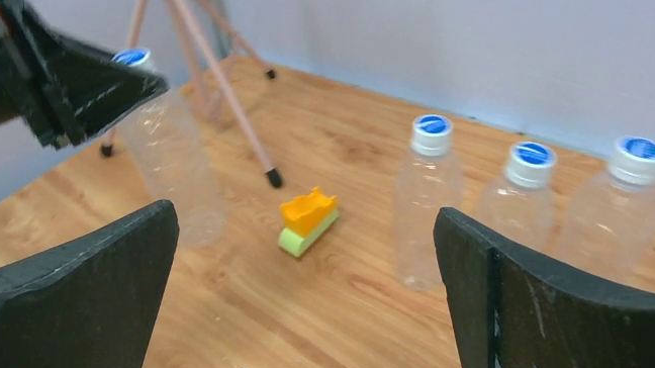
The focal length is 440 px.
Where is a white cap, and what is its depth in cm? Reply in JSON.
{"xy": [532, 161], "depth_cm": 31.3}
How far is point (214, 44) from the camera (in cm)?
96.8
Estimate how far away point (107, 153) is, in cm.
73.3
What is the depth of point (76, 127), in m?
0.29
